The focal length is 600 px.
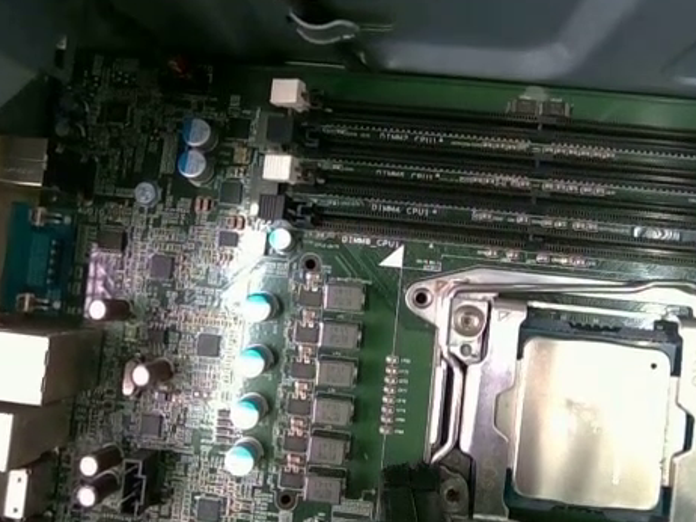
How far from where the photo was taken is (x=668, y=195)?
0.161 meters

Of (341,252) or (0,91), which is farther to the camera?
(341,252)

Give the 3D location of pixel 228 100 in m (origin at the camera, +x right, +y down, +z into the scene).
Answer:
(-0.035, -0.047, 0.174)

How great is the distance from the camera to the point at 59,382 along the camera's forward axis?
6.03 inches

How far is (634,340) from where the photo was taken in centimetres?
15.6

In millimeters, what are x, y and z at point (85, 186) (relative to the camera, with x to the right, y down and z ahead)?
(-77, -22, 175)

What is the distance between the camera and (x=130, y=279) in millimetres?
174

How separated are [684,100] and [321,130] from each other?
0.332 feet

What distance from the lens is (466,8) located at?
139 millimetres

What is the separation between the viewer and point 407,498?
137 mm

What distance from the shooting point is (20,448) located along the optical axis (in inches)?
5.89

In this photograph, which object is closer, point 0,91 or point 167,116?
point 0,91

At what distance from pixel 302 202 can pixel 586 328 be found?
3.30 inches

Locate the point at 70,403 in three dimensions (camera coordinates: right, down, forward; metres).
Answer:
(-0.079, 0.041, 0.170)

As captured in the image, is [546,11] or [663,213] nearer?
[546,11]

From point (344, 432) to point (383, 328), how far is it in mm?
31

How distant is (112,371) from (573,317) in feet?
0.429

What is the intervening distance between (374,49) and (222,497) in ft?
0.434

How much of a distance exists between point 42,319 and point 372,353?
9.1 centimetres

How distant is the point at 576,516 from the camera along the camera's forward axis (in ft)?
0.522

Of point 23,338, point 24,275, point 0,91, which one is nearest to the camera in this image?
point 0,91

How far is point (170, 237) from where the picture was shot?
173 mm

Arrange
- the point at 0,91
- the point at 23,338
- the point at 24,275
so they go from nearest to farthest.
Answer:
the point at 0,91, the point at 23,338, the point at 24,275
